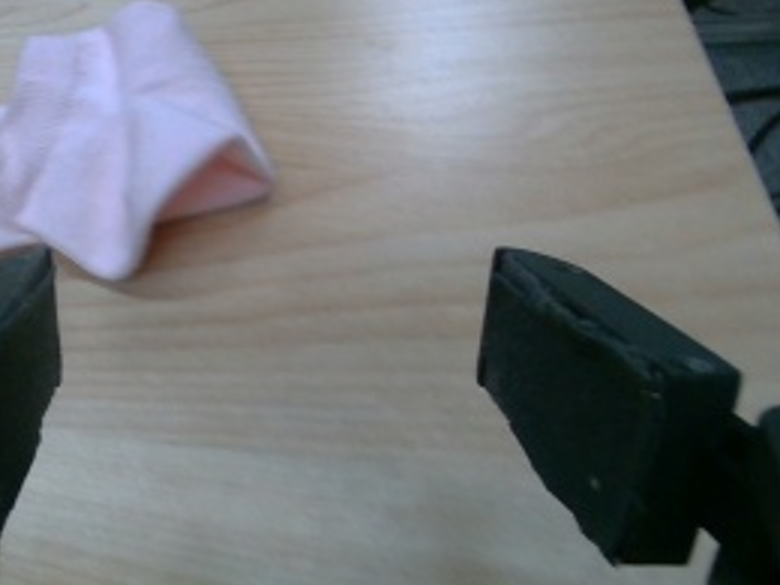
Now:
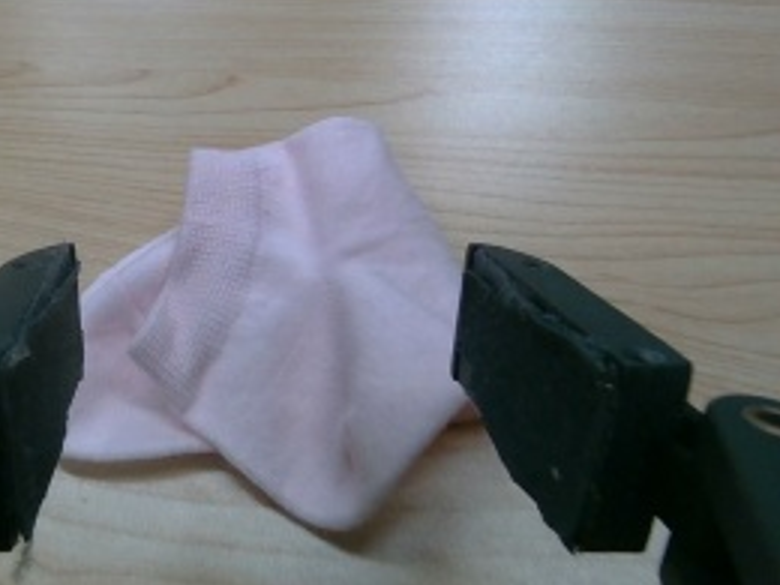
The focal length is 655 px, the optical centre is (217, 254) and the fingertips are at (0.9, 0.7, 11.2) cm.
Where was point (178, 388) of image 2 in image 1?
[9, 197]
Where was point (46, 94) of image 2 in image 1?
out of view
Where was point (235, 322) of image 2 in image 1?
[54, 147]
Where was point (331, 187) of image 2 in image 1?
[133, 49]
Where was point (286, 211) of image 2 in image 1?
[99, 71]
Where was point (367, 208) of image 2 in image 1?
[158, 59]
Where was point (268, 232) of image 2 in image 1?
[83, 85]
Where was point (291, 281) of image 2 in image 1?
[98, 115]
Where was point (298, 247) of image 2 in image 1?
[105, 92]
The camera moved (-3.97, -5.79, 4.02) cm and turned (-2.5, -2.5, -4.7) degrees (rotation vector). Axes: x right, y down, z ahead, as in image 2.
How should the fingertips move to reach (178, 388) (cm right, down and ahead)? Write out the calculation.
Match in image 1: (9, 197)
Lens distortion: small
With the camera's turn undone = (9, 197) rotated by (2.5, 2.5, 4.7) degrees = (45, 153)
Shift in y = 153 − 388 = -235 px
Pixels from centre = 153 − 254 = -101 px
Depth = (focal length × move down − pixels from centre × move ahead) ÷ shift = (655 × (-5.79) − (-101) × 4.02) ÷ (-235) = (-3792.45 − (-406.02)) ÷ (-235) = -3386.43 ÷ (-235) = 14.4 cm
Right of the camera = (x − centre x) × depth ÷ focal length = (178 − 217) × 14.4 ÷ 655 = -0.9 cm
Down from the camera = (y − centre y) × depth ÷ focal length = (388 − 254) × 14.4 ÷ 655 = 2.9 cm
Offset = (right, down, depth) − fingertips = (-0.9, 2.9, 14.4) − (0.9, 0.7, 11.2) = (-1.8, 2.2, 3.2) cm
If I closed now, would that point be between the fingertips? no
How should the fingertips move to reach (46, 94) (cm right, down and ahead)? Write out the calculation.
Match in image 1: out of view, so can't triangulate
Depth by eye ≈ 23.8 cm
Right of the camera = (x − centre x) × depth ÷ focal length = (46 − 217) × 23.8 ÷ 655 = -6.2 cm
Down from the camera = (y − centre y) × depth ÷ focal length = (94 − 254) × 23.8 ÷ 655 = -5.8 cm
Offset = (right, down, depth) − fingertips = (-6.2, -5.8, 23.8) − (0.9, 0.7, 11.2) = (-7.1, -6.5, 12.6) cm
If I closed now, would that point be between the fingertips? no
